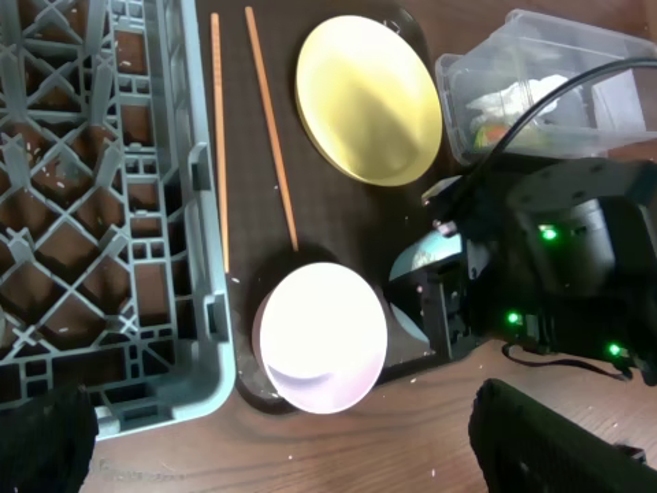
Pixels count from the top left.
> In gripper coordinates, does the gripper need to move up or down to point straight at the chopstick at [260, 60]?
up
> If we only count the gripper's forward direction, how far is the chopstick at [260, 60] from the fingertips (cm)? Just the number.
38.7
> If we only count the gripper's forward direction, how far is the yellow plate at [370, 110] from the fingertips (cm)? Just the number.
42.0
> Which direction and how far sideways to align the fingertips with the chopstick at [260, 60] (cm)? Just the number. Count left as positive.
1.6
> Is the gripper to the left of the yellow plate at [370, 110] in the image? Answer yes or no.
yes
